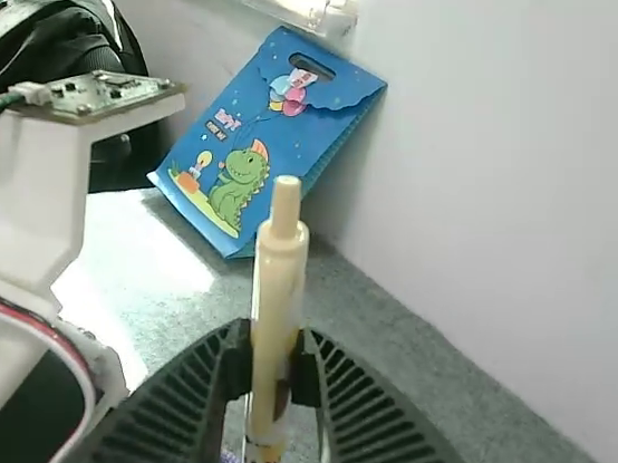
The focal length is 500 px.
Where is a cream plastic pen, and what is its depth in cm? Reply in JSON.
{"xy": [276, 295], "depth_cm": 11.3}
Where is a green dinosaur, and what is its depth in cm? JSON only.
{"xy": [238, 187], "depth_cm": 62.2}
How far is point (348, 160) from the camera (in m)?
0.629
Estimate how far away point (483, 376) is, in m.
0.499
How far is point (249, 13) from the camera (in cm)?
70.8
